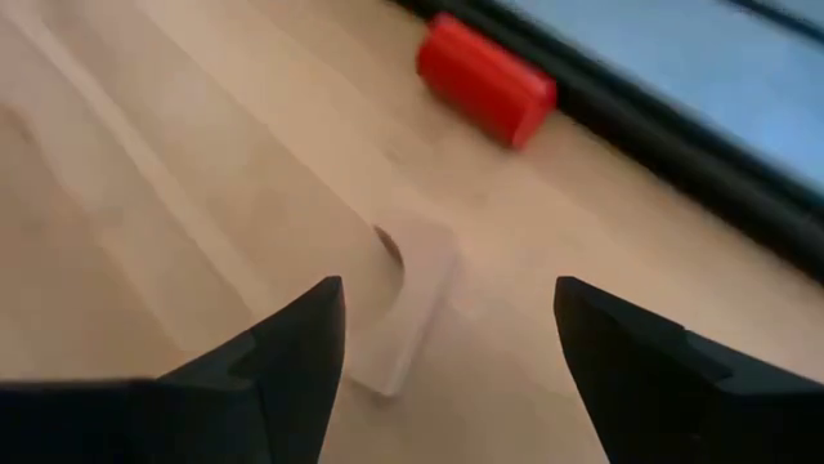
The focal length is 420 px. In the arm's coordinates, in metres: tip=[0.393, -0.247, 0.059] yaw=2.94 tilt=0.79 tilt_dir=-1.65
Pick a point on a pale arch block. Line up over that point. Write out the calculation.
Pale arch block: pixel (411, 303)
Spot straight below the gripper: (456, 341)
Error right in the image: about -0.018 m
Error up in the image: about 0.016 m
Image right, in the arm's axes = (cos(yaw), sin(yaw)) = (cos(2.94), sin(2.94)) = (-0.980, 0.200)
Image up, in the arm's axes = (-sin(yaw), cos(yaw)) = (-0.200, -0.980)
Move = error right * image right + error up * image up = -0.018 * (-0.980, 0.200) + 0.016 * (-0.200, -0.980) = (0.014, -0.019) m
Target = tip + move = (0.393, -0.247) + (0.014, -0.019) = (0.407, -0.266) m
Length of the move = sqrt(0.014^2 + (-0.019)^2) = 0.024 m
Already lined up (within 0.02 m)? 0.024 >= 0.02, so no
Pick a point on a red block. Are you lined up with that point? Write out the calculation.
Red block: pixel (486, 77)
Spot straight below the gripper: (456, 341)
Error right in the image: about 0.019 m
Error up in the image: about 0.104 m
Image right, in the arm's axes = (cos(yaw), sin(yaw)) = (cos(2.94), sin(2.94)) = (-0.980, 0.200)
Image up, in the arm's axes = (-sin(yaw), cos(yaw)) = (-0.200, -0.980)
Move = error right * image right + error up * image up = 0.019 * (-0.980, 0.200) + 0.104 * (-0.200, -0.980) = (-0.039, -0.098) m
Target = tip + move = (0.393, -0.247) + (-0.039, -0.098) = (0.354, -0.345) m
Length of the move = sqrt((-0.039)^2 + (-0.098)^2) = 0.105 m
Lined up (within 0.02 m)? 0.105 >= 0.02, so no
